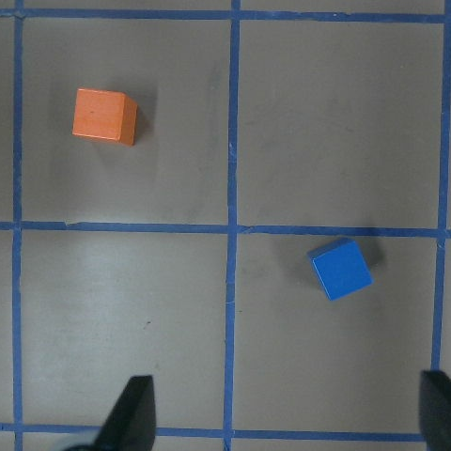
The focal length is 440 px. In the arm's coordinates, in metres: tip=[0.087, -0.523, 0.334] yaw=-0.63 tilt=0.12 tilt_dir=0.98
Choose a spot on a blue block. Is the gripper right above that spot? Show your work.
Blue block: pixel (338, 262)
Where the gripper would land: (265, 279)
Gap right in the picture ≈ 0.075 m
Gap up in the picture ≈ 0.023 m
Picture right, in the arm's axes = (cos(yaw), sin(yaw)) = (cos(-0.63), sin(-0.63)) = (0.808, -0.589)
Picture up, in the arm's axes = (-sin(yaw), cos(yaw)) = (0.589, 0.808)
Move = gap right * picture right + gap up * picture up = 0.075 * (0.808, -0.589) + 0.023 * (0.589, 0.808) = (0.074, -0.026) m
Goal = tip + move = (0.087, -0.523) + (0.074, -0.026) = (0.161, -0.549) m
Length of the move = sqrt(0.074^2 + (-0.026)^2) = 0.078 m
Lined up (within 0.02 m)? 0.078 >= 0.02, so no
